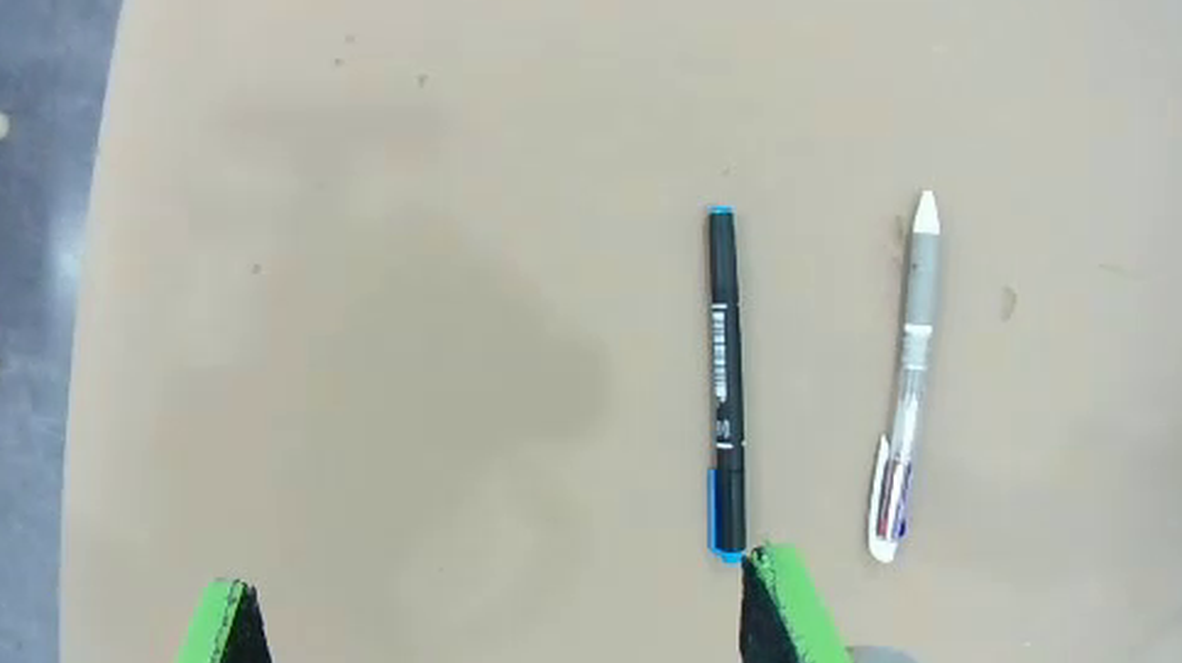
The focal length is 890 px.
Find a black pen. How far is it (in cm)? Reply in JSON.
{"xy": [725, 492], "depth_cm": 31.9}
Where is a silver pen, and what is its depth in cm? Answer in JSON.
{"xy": [894, 456], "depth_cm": 31.2}
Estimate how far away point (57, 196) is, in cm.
126.1
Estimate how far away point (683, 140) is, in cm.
31.5
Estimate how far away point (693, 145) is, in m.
0.315
